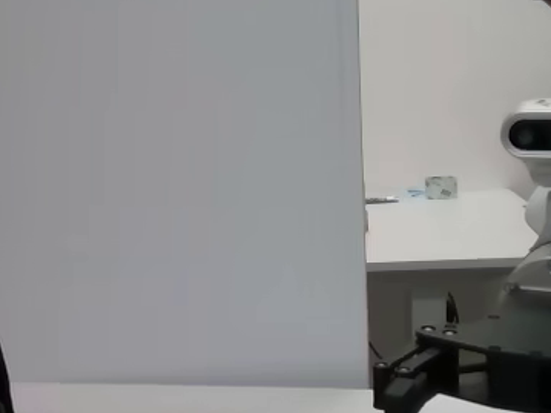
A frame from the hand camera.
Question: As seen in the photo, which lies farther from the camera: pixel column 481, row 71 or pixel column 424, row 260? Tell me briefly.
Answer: Pixel column 481, row 71.

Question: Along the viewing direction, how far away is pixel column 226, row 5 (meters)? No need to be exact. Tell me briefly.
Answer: Depth: 0.80 m.

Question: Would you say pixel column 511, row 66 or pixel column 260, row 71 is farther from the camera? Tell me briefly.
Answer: Pixel column 511, row 66, by depth.

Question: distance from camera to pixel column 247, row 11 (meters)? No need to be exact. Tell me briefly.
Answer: About 0.80 m.

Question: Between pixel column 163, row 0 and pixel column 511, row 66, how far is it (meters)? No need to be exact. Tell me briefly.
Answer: ~1.95 m

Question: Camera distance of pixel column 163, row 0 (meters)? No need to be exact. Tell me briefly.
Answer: Somewhere near 0.81 m.

